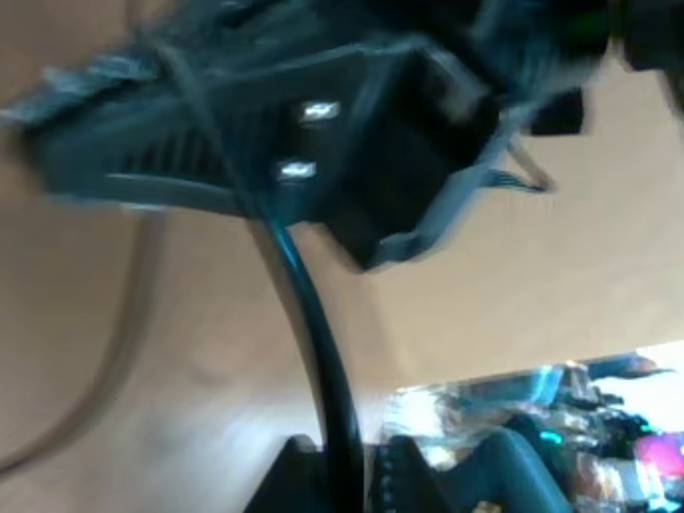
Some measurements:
Prompt: Determine whether pixel (56, 446) is located at a distance greater than 70 cm from the camera. Answer in JSON.
Response: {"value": false}

Prompt: Report the depth value at pixel (249, 104). (in centimeters) Round it. Answer in JSON.
Response: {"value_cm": 14}

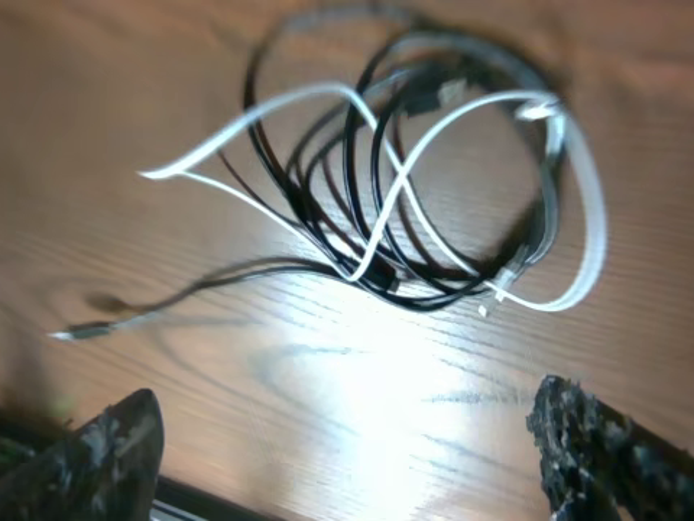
Prompt: Determine whether pixel (18, 99) is located at a distance greater than 60 cm from the camera. Answer in JSON.
Response: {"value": false}

Prompt: Report the depth value at pixel (577, 414). (in centimeters) Round it. Answer in JSON.
Response: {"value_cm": 8}

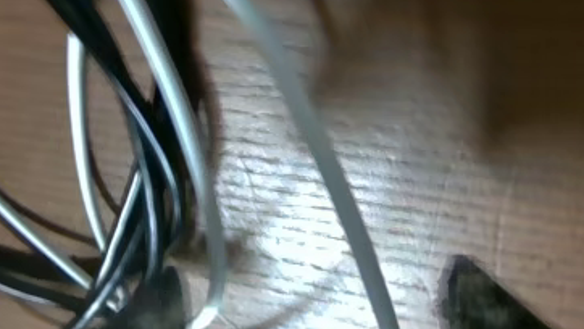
Prompt: Determine whether pixel (75, 94) is located at a distance greater than 30 cm from the camera. Answer in JSON.
Response: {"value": false}

Prompt: Report the depth value at pixel (84, 186). (in centimeters) Round it. Answer in JSON.
Response: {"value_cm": 14}

